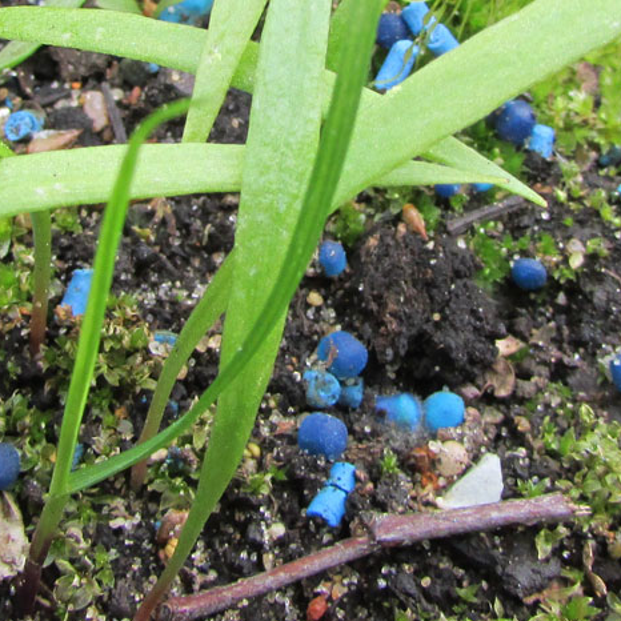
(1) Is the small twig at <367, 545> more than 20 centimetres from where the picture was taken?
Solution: Nope.
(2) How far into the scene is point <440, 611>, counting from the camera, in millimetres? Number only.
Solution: 94
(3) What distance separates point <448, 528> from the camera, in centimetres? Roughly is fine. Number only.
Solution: 10
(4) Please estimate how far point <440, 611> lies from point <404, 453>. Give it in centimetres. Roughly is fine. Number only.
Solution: 1
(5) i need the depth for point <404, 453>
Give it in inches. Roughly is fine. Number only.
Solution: 4
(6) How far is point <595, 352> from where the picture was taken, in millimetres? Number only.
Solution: 107
